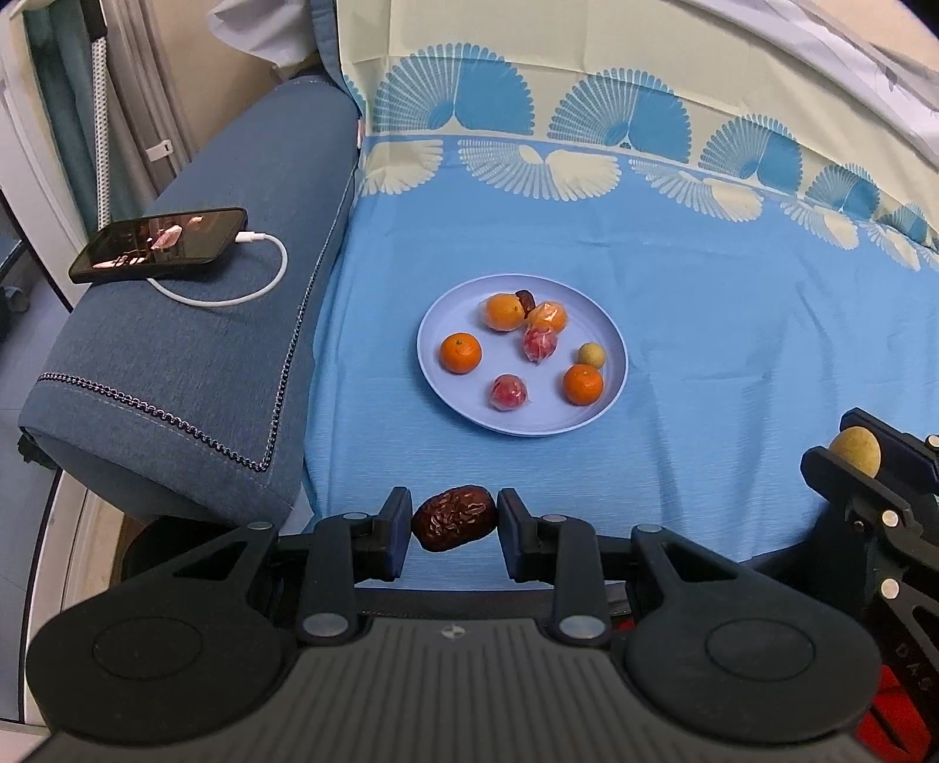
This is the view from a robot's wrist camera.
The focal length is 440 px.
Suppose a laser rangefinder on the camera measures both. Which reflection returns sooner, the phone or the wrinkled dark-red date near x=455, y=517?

the wrinkled dark-red date

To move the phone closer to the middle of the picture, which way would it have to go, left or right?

right

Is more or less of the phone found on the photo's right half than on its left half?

less

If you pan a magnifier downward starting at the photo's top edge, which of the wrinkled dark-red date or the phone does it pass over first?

the phone

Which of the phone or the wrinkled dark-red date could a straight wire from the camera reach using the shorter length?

the wrinkled dark-red date

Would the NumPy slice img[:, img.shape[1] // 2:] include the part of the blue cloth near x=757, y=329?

yes

